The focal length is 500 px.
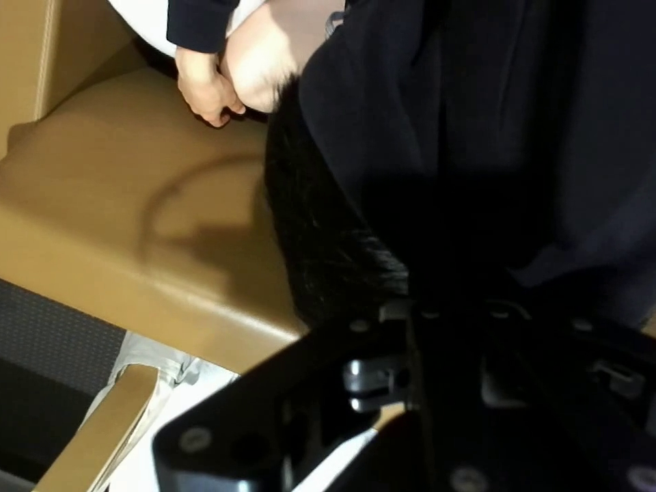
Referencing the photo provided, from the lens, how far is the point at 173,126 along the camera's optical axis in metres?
0.818

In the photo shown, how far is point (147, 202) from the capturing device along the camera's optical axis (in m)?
0.731

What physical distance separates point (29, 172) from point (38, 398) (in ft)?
5.477

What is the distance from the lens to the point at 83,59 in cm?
80.5

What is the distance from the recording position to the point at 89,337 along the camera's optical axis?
1.855 metres

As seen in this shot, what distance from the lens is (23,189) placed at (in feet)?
2.316

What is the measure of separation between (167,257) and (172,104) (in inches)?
12.09

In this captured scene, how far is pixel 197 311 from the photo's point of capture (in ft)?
2.315

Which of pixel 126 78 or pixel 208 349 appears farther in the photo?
pixel 126 78

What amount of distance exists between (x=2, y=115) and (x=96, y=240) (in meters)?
0.283

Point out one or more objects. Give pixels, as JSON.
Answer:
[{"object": "hood", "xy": [475, 225]}]

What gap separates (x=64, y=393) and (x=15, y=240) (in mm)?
1558

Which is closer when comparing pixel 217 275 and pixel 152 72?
pixel 217 275

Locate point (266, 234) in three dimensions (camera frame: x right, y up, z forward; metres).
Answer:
(-0.090, 0.018, 0.743)

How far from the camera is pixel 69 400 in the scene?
2.023 m

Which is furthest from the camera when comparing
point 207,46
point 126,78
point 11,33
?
point 126,78

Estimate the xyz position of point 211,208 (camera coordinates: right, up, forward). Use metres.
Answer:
(-0.171, 0.056, 0.747)

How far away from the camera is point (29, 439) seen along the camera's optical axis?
215.6 centimetres
